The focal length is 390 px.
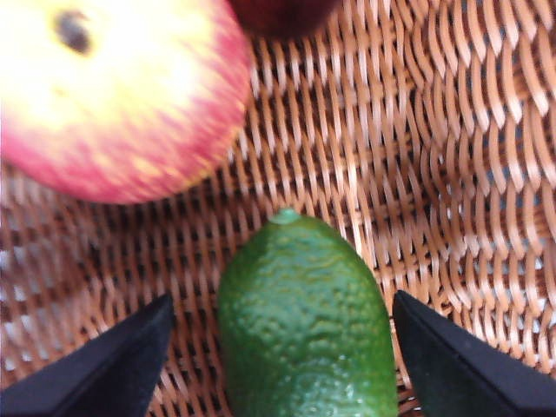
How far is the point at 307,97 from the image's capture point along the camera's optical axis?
0.156 metres

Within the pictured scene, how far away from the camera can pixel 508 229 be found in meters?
0.131

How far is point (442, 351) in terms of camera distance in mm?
89

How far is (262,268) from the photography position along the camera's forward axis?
0.365 feet

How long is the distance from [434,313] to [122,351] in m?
0.078

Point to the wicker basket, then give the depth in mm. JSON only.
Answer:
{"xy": [433, 175], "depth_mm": 155}

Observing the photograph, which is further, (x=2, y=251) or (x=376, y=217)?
(x=376, y=217)

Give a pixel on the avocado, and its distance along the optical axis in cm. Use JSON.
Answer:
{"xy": [304, 325], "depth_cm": 10.4}

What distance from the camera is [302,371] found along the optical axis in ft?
0.339

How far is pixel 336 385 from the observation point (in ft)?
0.339

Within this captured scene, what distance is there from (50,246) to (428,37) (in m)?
0.155

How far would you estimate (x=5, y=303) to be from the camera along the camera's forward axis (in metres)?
0.125

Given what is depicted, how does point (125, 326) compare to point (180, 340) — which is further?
point (180, 340)

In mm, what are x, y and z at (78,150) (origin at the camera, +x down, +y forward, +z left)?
(-13, 88, 45)

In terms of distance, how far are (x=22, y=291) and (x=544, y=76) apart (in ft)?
0.566

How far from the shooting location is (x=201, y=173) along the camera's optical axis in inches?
4.16

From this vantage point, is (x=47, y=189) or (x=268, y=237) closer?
(x=268, y=237)

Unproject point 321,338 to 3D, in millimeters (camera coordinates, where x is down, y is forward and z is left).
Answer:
(34, 103, -10)

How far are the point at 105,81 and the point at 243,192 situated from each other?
79mm
